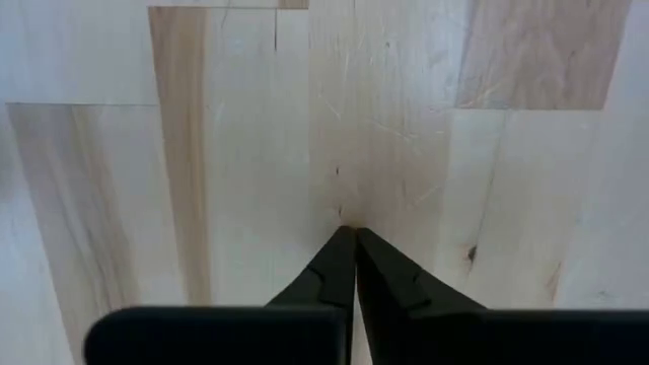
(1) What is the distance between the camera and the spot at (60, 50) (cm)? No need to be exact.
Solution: 8 centimetres
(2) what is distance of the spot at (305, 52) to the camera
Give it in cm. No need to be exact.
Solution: 8 centimetres
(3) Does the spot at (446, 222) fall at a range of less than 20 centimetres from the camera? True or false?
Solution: True
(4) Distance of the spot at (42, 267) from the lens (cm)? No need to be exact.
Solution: 9 centimetres
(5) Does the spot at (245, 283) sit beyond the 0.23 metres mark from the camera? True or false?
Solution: False
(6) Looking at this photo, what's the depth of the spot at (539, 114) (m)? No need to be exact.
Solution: 0.09 metres
